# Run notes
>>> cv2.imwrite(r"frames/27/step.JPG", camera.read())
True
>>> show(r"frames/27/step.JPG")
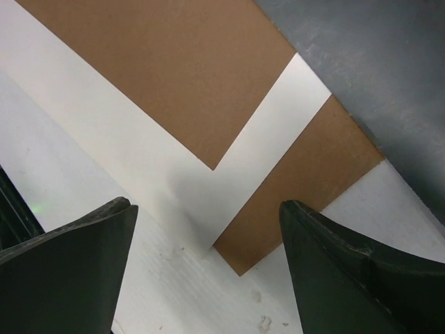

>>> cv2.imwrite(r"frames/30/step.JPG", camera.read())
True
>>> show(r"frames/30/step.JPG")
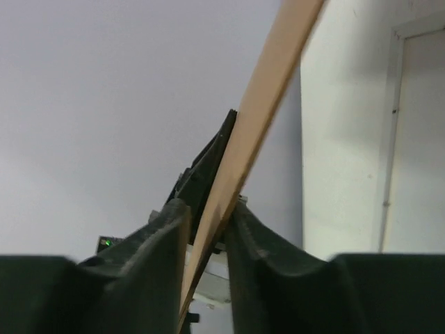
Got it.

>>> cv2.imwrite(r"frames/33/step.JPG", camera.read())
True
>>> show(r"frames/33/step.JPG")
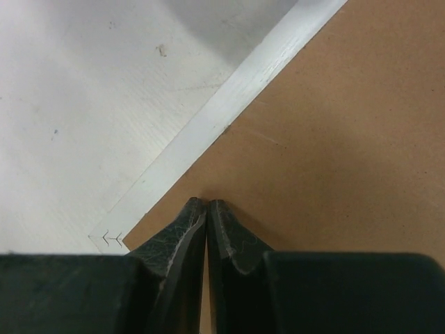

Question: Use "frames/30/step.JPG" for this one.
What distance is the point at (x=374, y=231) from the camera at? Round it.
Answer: I'd estimate 48 cm.

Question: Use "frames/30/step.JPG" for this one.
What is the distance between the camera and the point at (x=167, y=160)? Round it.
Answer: Roughly 68 cm from the viewpoint.

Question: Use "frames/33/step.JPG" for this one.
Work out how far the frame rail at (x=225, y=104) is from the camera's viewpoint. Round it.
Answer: It's 15 cm away.

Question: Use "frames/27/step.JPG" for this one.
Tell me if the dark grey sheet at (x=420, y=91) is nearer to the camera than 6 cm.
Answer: No.

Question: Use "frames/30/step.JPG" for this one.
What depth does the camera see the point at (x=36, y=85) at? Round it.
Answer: Approximately 60 cm.

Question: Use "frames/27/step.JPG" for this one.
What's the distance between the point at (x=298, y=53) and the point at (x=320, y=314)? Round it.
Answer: Approximately 11 cm.

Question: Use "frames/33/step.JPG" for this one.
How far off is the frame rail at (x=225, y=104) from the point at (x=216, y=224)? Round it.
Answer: 7 cm or so.

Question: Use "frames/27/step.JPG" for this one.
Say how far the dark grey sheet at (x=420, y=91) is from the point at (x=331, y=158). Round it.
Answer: Straight line: 4 cm.

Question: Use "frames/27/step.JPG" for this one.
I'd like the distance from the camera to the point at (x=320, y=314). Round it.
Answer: Roughly 10 cm.

